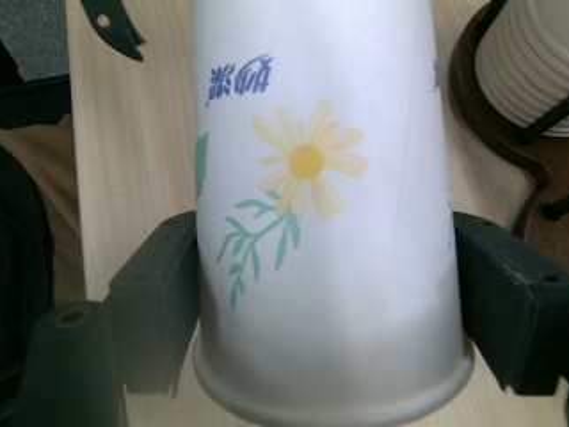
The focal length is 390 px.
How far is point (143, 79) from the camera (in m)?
0.205
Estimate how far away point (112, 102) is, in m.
0.202
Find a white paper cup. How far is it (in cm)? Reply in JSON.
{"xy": [333, 347], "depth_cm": 5.8}
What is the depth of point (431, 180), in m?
0.063
